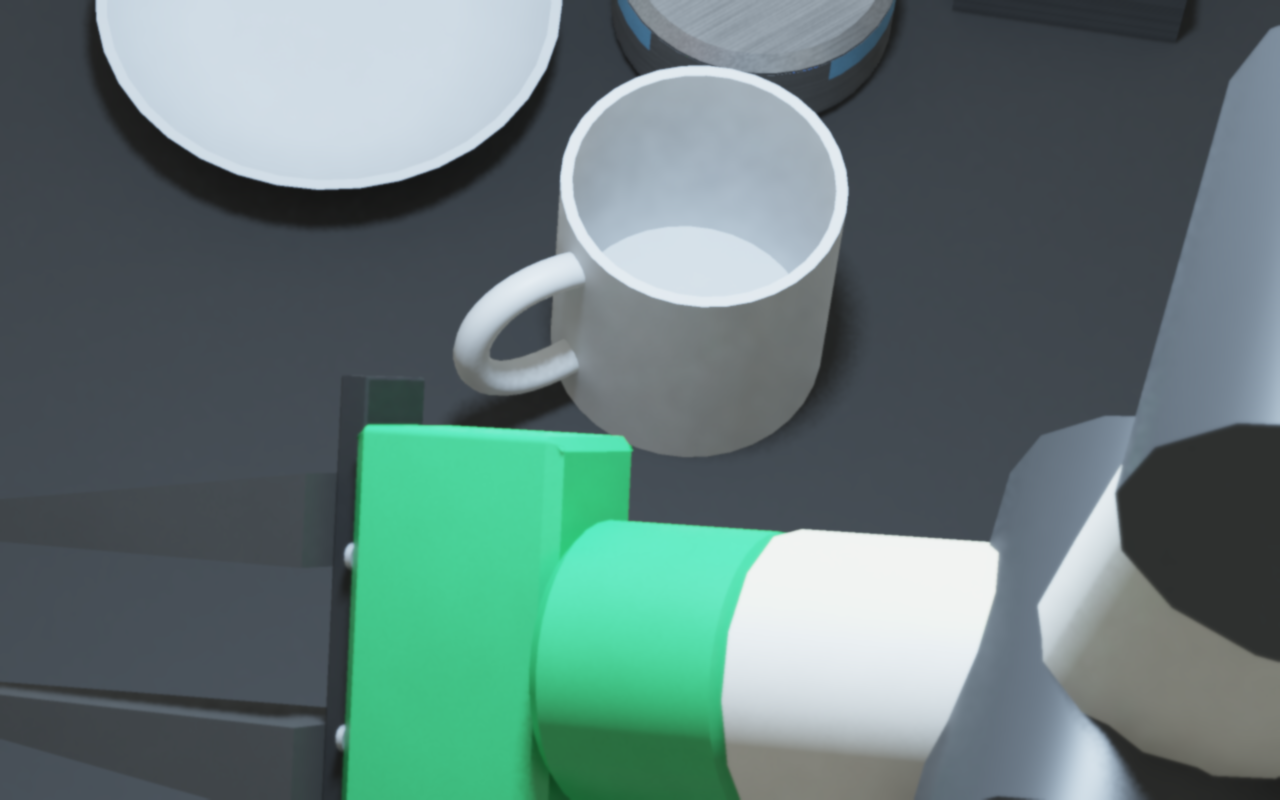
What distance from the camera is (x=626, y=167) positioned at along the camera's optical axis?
1.25 metres

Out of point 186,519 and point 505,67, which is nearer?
point 186,519

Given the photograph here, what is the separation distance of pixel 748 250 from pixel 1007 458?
9.9cm

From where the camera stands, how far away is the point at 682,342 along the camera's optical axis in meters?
1.20

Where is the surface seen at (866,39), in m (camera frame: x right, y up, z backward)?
(0.067, 0.106, -1.295)

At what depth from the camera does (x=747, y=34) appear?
1.29 m

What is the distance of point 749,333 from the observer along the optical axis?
1.20 meters

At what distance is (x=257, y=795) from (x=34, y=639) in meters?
0.41

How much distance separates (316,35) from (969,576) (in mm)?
592

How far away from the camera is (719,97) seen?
4.038 feet

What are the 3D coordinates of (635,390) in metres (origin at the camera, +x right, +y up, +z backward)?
(-0.001, 0.003, -1.229)

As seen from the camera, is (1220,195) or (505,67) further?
(505,67)

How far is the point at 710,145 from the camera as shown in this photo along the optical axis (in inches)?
49.28

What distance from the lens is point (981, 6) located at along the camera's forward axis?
1334 mm

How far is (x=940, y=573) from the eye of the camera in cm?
76.6

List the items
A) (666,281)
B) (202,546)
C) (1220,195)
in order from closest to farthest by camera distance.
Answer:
(1220,195) → (202,546) → (666,281)

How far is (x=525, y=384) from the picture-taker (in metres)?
1.24

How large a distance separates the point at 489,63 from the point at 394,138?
0.123ft

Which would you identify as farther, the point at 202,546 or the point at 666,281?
the point at 666,281

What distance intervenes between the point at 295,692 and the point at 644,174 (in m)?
0.18

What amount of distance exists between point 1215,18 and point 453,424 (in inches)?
10.79

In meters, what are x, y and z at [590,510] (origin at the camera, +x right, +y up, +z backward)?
(-0.009, -0.020, -0.810)

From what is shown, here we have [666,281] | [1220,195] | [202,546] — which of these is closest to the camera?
[1220,195]
